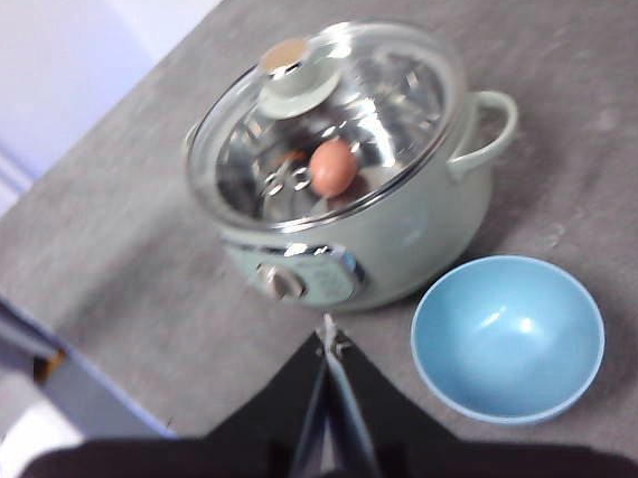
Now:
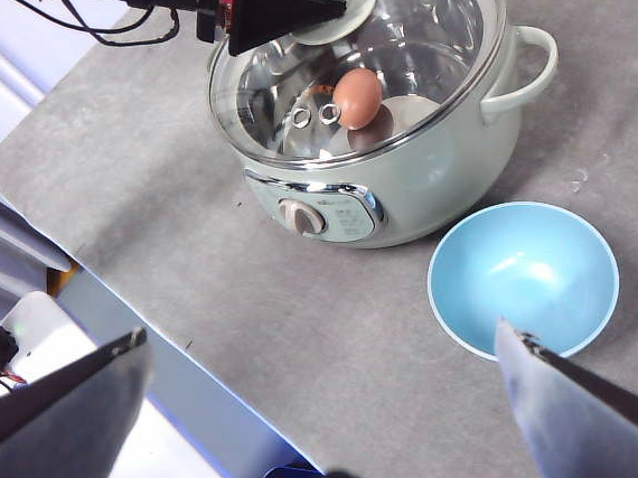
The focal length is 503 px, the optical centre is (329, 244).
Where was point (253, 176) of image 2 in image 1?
[231, 243]
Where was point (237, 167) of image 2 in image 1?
[218, 238]
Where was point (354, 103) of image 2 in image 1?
[329, 171]
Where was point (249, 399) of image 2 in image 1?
hidden
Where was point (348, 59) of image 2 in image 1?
[324, 134]
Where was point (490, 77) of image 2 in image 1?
[454, 139]
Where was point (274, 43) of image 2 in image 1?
[253, 121]
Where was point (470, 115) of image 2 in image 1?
[439, 175]
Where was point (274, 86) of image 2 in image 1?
[255, 162]
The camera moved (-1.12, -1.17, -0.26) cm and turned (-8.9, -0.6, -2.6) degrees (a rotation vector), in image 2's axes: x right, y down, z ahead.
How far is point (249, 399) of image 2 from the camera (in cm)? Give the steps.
Match in image 1: hidden, so can't triangulate
Estimated depth ≈ 42.8 cm
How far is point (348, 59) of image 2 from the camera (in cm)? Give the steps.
Match in image 1: (324, 134)
Lens distortion: small
Without the rotation = (324, 134) rotated by (8.9, 0.6, 2.6) degrees = (336, 49)
Shift in x = 336 - 348 = -12 px
Pixels from centre = 336 - 329 = 7 px
Depth = (focal length · move right - pixels from centre · move ahead) / shift = (503 · (-1.12) - 7 · (-0.26)) / (-12) = (-563.36 - (-1.82)) / (-12) = -561.54 / (-12) = 46.8 cm
